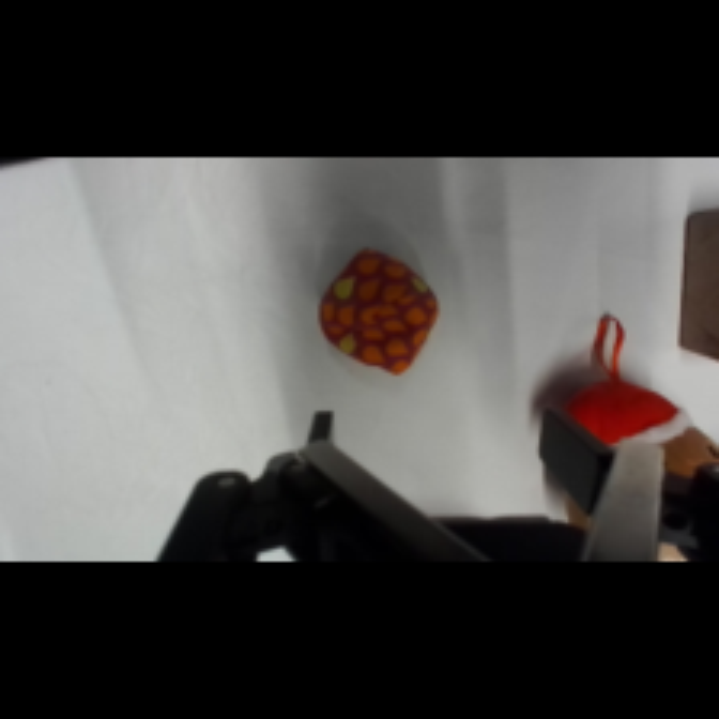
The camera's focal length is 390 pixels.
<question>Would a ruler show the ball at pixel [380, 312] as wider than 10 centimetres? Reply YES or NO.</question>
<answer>NO</answer>
